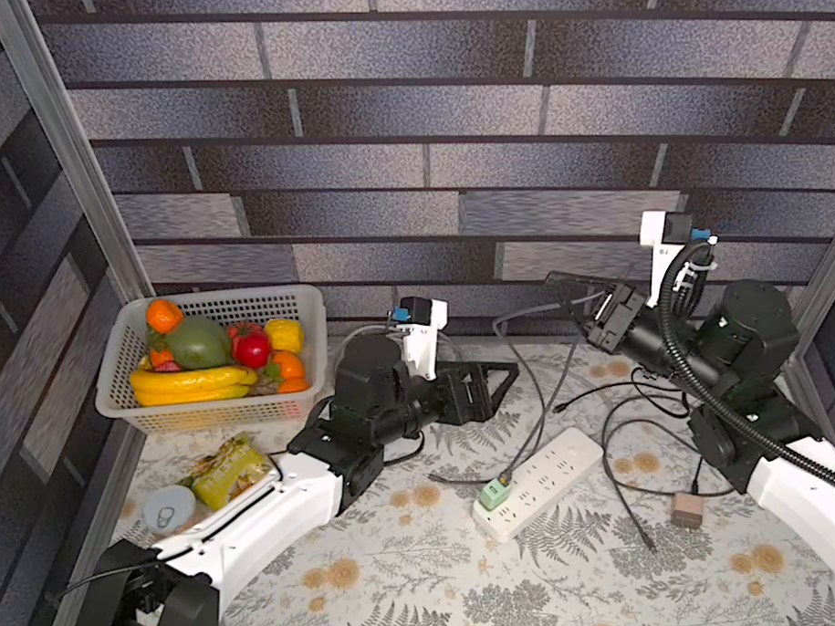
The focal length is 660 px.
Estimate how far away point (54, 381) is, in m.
0.94
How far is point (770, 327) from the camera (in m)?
0.54
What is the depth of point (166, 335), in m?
1.10
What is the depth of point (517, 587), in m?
0.93
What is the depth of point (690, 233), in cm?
61.5
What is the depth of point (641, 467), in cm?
106.2
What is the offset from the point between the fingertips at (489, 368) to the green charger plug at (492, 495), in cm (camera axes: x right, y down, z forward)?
1.2, 17.4, 12.3
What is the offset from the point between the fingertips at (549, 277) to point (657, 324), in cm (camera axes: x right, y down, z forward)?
9.2, 5.4, -5.6
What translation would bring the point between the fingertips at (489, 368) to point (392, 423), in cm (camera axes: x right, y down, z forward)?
-11.0, 6.5, -11.2
